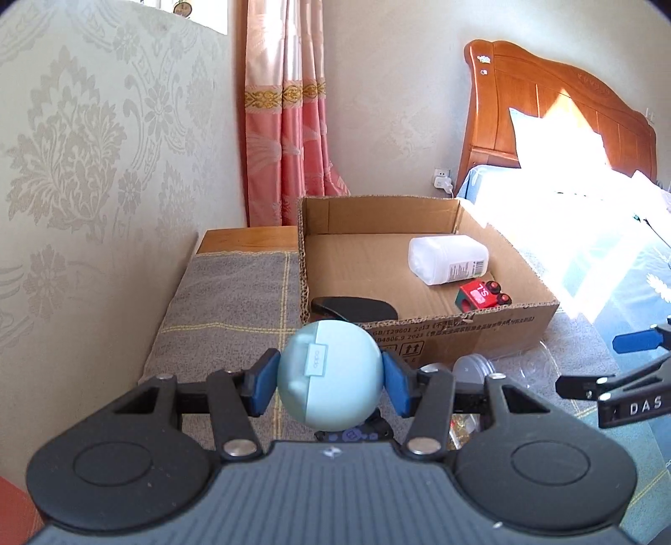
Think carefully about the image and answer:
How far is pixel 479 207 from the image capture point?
3.911 feet

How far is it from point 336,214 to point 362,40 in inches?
44.12

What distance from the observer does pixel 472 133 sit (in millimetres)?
1176

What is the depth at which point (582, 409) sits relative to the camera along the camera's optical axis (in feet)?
0.760

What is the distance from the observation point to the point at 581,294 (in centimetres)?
64.7

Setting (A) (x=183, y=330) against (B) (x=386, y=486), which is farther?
(A) (x=183, y=330)

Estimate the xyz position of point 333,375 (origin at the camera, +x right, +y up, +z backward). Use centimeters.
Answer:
(0.0, -3.8, -12.5)

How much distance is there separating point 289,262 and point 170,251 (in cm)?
16.2

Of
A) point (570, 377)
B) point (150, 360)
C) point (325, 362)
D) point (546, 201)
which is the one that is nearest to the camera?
point (325, 362)

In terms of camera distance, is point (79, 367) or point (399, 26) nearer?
point (79, 367)

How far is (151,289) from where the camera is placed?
312 mm

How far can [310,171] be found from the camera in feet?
3.394

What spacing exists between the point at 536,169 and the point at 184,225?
1.398 meters

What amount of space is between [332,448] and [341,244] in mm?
382

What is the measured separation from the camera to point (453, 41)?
103.5 centimetres

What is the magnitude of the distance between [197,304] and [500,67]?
4.991 feet

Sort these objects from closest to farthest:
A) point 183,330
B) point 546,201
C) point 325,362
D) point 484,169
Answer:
1. point 325,362
2. point 183,330
3. point 546,201
4. point 484,169

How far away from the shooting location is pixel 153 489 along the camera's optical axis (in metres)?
0.042

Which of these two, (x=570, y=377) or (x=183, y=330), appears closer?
(x=570, y=377)

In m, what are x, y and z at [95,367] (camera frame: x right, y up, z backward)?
(-0.192, -0.068, -0.193)

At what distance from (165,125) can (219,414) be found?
385mm

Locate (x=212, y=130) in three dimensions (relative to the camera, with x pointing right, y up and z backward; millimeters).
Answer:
(-231, 294, -521)

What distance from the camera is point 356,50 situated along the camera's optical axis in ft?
3.489
